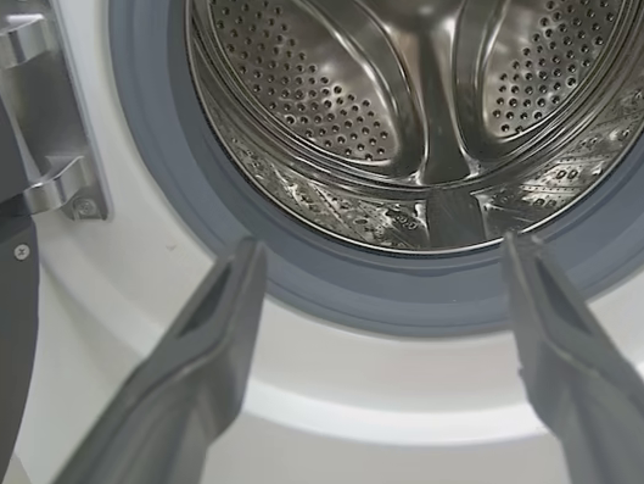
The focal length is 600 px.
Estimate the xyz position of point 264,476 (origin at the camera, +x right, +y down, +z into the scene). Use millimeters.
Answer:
(-42, 175, 467)

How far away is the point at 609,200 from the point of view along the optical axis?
0.382 m

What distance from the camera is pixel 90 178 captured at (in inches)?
14.18

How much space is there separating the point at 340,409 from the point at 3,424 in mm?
209

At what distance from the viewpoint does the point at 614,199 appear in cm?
37.7

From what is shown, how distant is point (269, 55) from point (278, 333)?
0.405m

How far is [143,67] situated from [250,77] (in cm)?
41.3

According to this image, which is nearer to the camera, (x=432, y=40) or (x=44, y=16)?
(x=44, y=16)

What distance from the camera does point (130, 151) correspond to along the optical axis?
356mm

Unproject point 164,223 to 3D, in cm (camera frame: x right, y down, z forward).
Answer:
(-9.4, -1.1, 37.9)

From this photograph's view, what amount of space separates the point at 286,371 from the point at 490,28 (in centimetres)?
45.1

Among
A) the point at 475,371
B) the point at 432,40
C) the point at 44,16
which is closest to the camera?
the point at 44,16

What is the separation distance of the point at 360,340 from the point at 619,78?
1.522ft

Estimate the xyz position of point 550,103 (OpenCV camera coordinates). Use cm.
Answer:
(27.4, -16.7, 69.4)

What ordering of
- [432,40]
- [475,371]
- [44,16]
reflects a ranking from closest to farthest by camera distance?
1. [44,16]
2. [475,371]
3. [432,40]

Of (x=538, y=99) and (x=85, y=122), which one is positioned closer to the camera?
(x=85, y=122)

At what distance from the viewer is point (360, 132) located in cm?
74.1

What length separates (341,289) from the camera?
0.393 metres

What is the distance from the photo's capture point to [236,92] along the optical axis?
0.733 meters

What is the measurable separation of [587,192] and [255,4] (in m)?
0.438

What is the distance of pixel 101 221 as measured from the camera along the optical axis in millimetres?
381

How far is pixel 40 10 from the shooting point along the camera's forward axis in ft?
1.023
